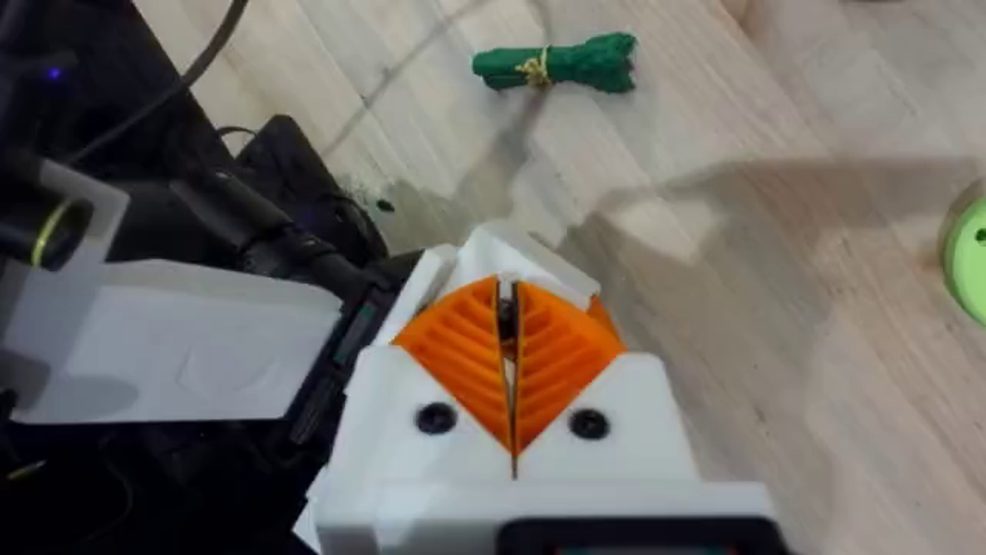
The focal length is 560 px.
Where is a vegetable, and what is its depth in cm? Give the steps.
Pixel: (556, 65)
Edges: (470, 63), (632, 63)
Size in pixels = 632 - 470 = 162 px
True size: about 10.1 cm
Distance = focal length * true size / size in pixels = 560 * 10.1 / 162 = 34.9 cm
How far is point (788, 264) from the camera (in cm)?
34.2
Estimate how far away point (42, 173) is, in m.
0.15
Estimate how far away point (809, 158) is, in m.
0.33
